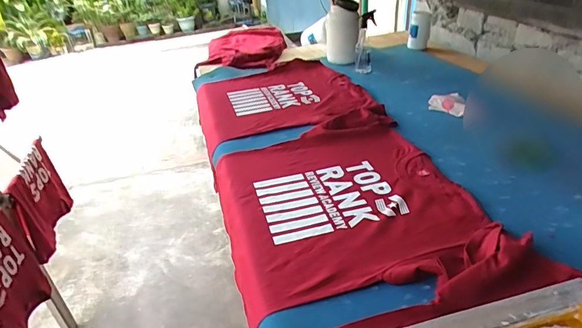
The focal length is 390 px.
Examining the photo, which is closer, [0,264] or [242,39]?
[0,264]

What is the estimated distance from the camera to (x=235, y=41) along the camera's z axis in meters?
2.368

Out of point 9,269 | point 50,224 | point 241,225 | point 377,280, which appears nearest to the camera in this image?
point 377,280

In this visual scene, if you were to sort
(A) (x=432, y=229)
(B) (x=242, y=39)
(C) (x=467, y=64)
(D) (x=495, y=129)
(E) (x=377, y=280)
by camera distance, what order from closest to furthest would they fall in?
(E) (x=377, y=280) → (A) (x=432, y=229) → (D) (x=495, y=129) → (C) (x=467, y=64) → (B) (x=242, y=39)

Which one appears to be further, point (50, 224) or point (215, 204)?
point (215, 204)

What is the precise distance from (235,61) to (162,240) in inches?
40.94

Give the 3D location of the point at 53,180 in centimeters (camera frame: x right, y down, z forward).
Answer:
(-103.2, 7.3, 170.4)

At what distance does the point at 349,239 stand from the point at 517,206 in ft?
1.329

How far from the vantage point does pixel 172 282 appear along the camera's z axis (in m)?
1.926

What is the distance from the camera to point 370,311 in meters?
0.655

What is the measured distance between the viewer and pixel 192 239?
2.174 meters

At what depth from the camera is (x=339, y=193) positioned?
95.5 cm

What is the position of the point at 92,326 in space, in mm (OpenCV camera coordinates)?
(-879, 717, 1730)

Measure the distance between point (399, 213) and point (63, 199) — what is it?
4.996 feet

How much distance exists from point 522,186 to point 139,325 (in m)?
1.624

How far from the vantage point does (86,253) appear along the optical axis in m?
2.088

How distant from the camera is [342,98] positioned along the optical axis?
151.0 centimetres

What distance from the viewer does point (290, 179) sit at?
101.1cm

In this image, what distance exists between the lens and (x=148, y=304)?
1844 mm

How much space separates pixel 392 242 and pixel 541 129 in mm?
551

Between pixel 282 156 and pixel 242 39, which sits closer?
pixel 282 156

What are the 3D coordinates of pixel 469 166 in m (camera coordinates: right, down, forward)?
(0.472, 0.005, 1.038)

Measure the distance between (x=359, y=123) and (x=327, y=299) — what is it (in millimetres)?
673
